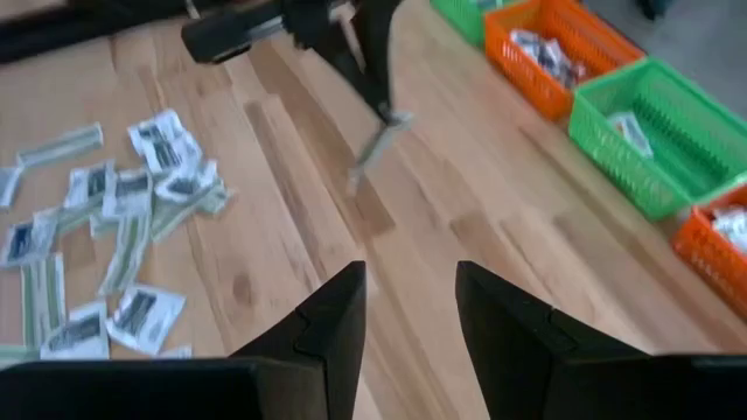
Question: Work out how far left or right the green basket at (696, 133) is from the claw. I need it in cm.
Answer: From here, 30.8 centimetres right.

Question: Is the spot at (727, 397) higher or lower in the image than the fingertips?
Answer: In the image, the spot at (727, 397) appears lower than the fingertips.

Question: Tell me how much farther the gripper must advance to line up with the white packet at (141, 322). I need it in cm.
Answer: About 16.9 centimetres.

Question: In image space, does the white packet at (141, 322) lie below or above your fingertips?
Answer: In the picture, the white packet at (141, 322) is below the fingertips.

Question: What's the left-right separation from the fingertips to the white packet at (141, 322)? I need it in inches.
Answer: Approximately 8.5 inches left.

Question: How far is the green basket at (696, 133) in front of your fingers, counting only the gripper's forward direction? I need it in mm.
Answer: About 287 millimetres.

